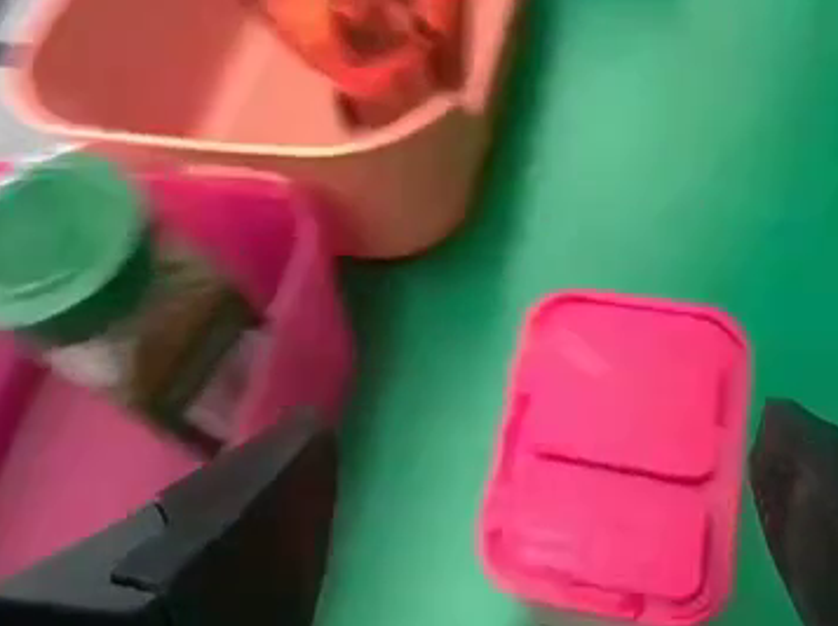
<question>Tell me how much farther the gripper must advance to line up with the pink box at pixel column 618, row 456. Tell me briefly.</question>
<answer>35mm along the approach axis.</answer>
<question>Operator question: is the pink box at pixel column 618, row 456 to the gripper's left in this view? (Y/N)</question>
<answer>N.</answer>
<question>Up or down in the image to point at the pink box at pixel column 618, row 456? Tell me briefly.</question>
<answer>Down, in its own frame.</answer>
